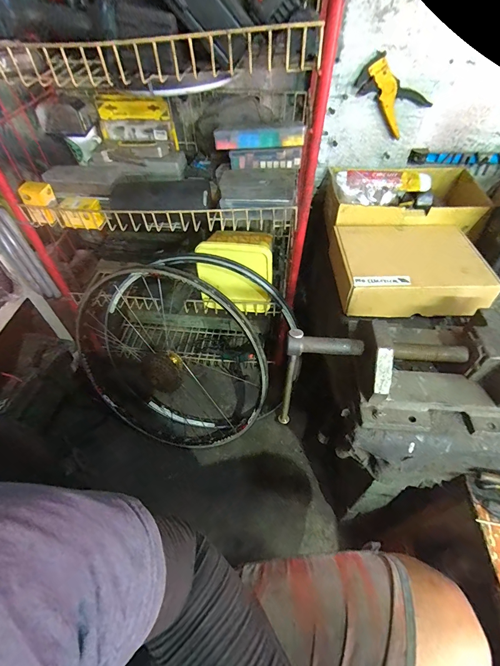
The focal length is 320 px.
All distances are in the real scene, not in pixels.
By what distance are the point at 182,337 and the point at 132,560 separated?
1.029m

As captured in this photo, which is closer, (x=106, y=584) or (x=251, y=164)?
(x=106, y=584)

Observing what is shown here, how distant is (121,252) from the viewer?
3.550 ft

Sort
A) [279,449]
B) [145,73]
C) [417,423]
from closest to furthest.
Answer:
[417,423] → [145,73] → [279,449]

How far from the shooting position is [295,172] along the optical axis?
0.716 meters

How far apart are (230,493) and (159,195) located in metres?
0.830

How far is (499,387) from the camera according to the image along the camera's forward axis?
0.435m

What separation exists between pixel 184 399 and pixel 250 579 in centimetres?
76.1

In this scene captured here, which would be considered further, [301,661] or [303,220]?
[303,220]

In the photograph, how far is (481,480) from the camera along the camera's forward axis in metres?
0.469

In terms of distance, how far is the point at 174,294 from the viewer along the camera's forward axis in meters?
0.793

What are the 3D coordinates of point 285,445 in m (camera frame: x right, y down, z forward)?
(0.114, 0.365, 1.021)

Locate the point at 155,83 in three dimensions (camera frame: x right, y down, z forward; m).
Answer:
(-0.157, -0.416, 0.526)

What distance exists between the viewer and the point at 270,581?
0.381m

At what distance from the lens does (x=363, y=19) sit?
62.0cm

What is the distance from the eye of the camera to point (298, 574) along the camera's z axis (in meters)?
0.377

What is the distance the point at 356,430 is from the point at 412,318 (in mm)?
271

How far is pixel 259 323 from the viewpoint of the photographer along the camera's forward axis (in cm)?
115.7

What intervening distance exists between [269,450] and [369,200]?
766mm

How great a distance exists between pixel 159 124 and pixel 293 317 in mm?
564

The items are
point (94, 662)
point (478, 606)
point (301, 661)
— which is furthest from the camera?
point (478, 606)

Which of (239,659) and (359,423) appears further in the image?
(359,423)

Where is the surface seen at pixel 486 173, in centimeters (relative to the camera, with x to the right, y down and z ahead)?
(60.0, -40.3, 80.1)
